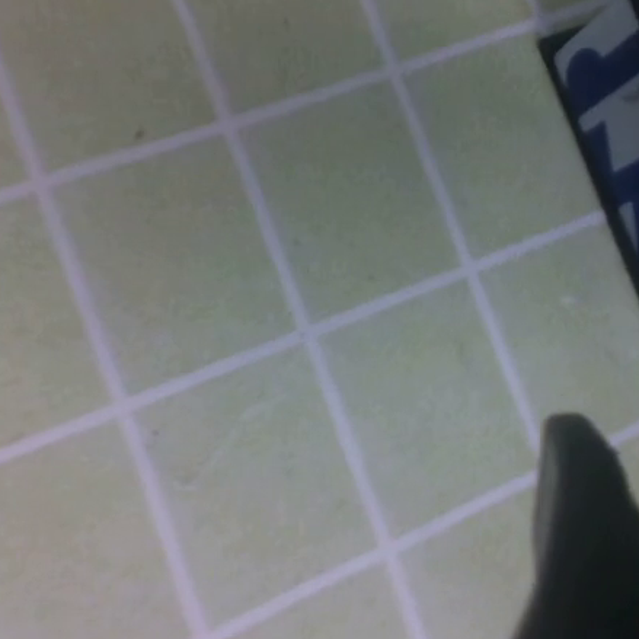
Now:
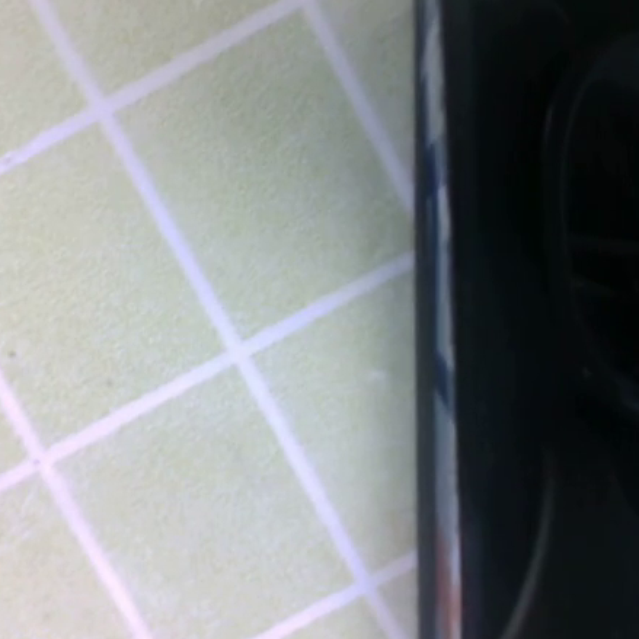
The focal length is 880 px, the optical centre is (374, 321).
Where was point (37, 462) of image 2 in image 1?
[303, 334]
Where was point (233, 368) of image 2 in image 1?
[464, 281]
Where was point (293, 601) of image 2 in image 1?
[491, 477]
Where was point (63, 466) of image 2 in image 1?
[324, 340]
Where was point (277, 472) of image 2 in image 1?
[489, 368]
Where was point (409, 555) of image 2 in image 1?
hidden
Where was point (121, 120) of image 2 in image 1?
[405, 79]
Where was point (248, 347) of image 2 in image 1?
[477, 265]
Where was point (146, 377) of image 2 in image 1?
[398, 278]
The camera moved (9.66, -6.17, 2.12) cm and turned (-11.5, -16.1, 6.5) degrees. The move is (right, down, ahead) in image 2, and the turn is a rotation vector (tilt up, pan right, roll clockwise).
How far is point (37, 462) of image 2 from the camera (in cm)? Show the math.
In image 1: (303, 334)
Lens distortion: small
Without the rotation = (303, 334) rotated by (11.5, 16.1, -6.5) degrees = (546, 147)
Parallax in x = 546 - 37 = 509 px
Pixels from centre = 546 - 374 = 172 px
Depth = (focal length * move right - pixels from centre * move ahead) / parallax = (880 * 9.66 - 172 * 2.12) / 509 = (8500.8 - 364.64) / 509 = 8136.16 / 509 = 16.0 cm
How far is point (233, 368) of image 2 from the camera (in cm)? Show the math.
In image 1: (464, 281)
Lens distortion: small
Without the rotation = (464, 281) rotated by (11.5, 16.1, -6.5) degrees = (720, 63)
Parallax in x = 720 - 233 = 487 px
Pixels from centre = 720 - 374 = 346 px
Depth = (focal length * move right - pixels from centre * move ahead) / parallax = (880 * 9.66 - 346 * 2.12) / 487 = (8500.8 - 733.52) / 487 = 7767.28 / 487 = 15.9 cm
